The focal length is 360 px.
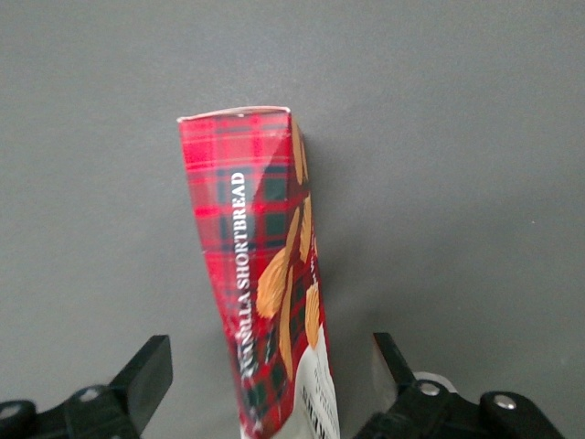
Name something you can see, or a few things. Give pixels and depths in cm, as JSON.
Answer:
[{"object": "box", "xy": [260, 274], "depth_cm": 12.8}]

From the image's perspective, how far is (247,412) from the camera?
129 millimetres

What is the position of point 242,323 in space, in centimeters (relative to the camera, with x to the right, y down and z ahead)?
(-1.9, 3.5, 12.7)

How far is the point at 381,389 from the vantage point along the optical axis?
0.13 m

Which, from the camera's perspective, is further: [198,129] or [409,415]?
[198,129]

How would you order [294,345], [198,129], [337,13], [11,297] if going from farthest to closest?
[11,297], [337,13], [294,345], [198,129]

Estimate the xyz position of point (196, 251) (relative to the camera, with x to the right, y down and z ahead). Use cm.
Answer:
(-6.6, 1.9, 23.9)

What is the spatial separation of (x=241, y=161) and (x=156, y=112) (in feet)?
0.44

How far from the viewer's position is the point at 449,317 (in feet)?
0.79

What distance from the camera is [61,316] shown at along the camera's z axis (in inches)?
9.73

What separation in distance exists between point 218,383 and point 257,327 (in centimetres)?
14.9

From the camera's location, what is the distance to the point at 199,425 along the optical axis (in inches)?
10.05

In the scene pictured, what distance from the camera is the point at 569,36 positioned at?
0.708 feet

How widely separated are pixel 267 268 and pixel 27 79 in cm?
21.9

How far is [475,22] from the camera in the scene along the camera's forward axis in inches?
8.50

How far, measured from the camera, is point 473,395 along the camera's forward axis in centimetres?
24.7

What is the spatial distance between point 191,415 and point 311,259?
147 mm

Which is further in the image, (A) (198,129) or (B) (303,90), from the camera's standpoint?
(B) (303,90)
